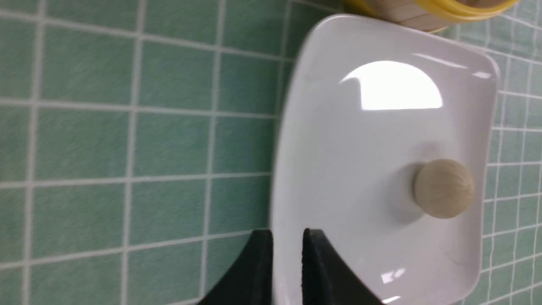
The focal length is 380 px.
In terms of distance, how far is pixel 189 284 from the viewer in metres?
0.237

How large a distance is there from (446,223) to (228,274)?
1.051ft

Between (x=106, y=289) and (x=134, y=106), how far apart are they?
102mm

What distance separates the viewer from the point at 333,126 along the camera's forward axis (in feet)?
0.913

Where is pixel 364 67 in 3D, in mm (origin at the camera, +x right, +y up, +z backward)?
(69, 68, -289)

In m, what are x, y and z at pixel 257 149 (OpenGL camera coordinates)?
(-0.011, 0.005, -0.256)

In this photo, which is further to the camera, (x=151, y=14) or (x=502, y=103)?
(x=502, y=103)

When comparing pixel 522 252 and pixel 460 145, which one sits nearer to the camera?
pixel 460 145

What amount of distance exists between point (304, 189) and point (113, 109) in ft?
0.437

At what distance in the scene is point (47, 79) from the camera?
189 mm

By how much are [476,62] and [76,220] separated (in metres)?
0.345

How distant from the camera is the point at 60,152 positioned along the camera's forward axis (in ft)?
0.639

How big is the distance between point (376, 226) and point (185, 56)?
0.197 meters

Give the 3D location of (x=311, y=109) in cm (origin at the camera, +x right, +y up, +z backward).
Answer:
(2.7, 3.4, -26.6)

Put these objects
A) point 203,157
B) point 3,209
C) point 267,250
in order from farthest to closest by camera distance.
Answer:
point 203,157, point 3,209, point 267,250

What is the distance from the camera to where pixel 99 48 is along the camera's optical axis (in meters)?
0.200

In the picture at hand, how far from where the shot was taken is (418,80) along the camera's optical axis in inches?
12.66

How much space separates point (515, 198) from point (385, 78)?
262 millimetres

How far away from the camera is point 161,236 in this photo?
0.226 meters

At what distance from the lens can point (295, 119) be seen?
255 mm

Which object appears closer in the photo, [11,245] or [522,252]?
[11,245]

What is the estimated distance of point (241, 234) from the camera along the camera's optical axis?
10.00 inches

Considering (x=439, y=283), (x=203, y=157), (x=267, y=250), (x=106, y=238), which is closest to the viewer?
(x=267, y=250)
